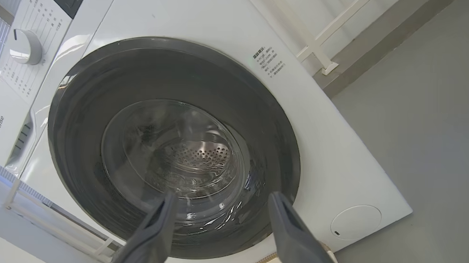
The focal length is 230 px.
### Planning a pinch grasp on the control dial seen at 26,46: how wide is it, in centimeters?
5.2 cm

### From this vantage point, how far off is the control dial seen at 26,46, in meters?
0.356 m

